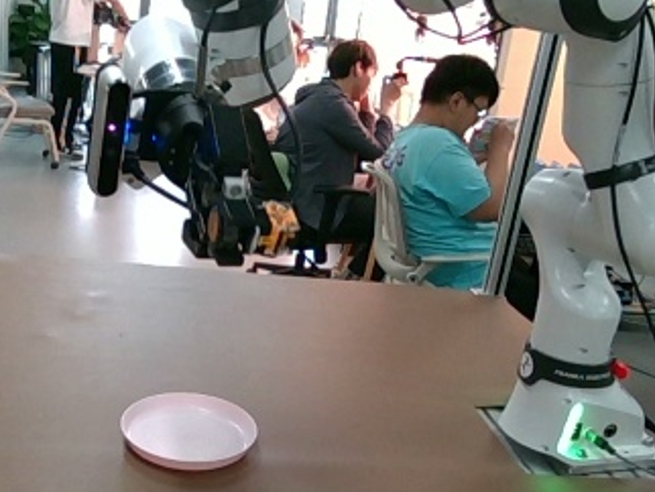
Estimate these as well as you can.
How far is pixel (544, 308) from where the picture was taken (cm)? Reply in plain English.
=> Pixel (544, 308) lies at roughly 116.5 centimeters from the camera.
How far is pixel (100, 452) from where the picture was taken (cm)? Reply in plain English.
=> Pixel (100, 452) lies at roughly 99.0 centimeters from the camera.
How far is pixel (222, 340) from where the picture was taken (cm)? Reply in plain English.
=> Pixel (222, 340) lies at roughly 139.9 centimeters from the camera.
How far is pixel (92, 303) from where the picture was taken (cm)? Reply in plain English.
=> Pixel (92, 303) lies at roughly 147.7 centimeters from the camera.
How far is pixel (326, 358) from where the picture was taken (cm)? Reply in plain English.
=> Pixel (326, 358) lies at roughly 140.0 centimeters from the camera.
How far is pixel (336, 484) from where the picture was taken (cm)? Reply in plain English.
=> Pixel (336, 484) lies at roughly 101.1 centimeters from the camera.
